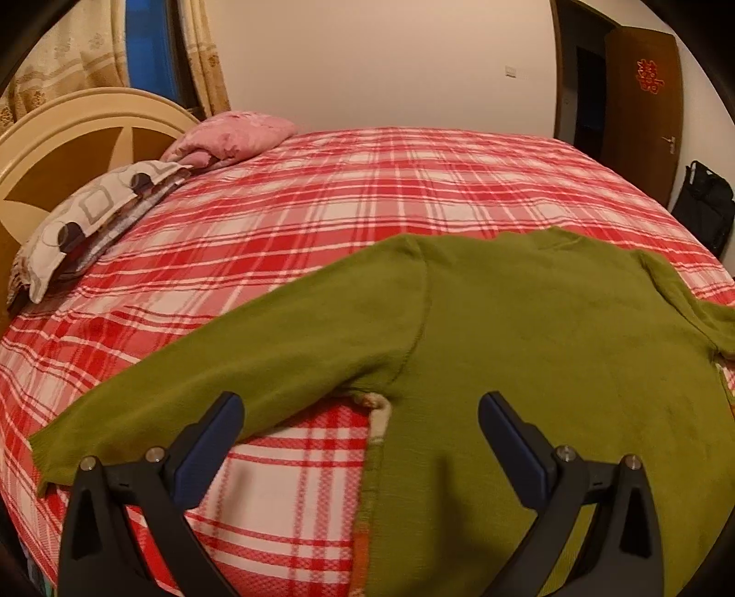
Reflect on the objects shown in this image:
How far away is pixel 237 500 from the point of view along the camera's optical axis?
0.122 m

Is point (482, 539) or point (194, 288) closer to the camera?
point (482, 539)

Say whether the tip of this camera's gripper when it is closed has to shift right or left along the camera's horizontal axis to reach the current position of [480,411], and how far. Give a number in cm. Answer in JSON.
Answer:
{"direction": "right", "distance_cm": 5.2}

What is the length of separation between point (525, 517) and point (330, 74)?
77.87 inches

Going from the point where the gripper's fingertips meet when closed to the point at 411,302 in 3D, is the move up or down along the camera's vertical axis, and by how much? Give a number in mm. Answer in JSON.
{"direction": "up", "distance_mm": 43}

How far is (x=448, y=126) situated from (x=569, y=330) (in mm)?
1970

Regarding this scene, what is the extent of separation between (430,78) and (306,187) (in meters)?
1.695

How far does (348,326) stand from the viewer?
0.194 m

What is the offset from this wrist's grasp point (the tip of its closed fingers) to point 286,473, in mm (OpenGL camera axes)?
(-40, -55, -5)

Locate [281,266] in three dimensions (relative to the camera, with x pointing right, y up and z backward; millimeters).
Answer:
(-81, 49, -285)

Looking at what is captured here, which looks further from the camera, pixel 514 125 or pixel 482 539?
pixel 514 125

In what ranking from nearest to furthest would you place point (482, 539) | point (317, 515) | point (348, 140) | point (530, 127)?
point (482, 539)
point (317, 515)
point (348, 140)
point (530, 127)

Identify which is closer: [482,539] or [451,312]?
[482,539]

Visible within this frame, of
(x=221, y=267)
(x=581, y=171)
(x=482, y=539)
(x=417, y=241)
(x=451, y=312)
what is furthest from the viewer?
(x=581, y=171)

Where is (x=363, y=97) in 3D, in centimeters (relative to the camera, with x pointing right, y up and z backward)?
(3.0, 137.8, -140.2)

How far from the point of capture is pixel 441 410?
0.147 meters

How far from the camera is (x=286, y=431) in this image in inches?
6.07

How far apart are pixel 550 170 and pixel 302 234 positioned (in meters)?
0.646

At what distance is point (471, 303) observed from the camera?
0.684 ft

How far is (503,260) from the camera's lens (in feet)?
0.791

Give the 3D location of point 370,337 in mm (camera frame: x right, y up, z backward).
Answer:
(8, -16, -182)

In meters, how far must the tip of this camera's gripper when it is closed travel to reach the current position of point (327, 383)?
0.029

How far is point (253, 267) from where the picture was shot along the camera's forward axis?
292 millimetres

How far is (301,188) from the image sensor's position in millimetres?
453

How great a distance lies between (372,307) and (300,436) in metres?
0.107

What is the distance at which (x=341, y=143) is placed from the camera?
2.530 feet

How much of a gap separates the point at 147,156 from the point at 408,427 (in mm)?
1315
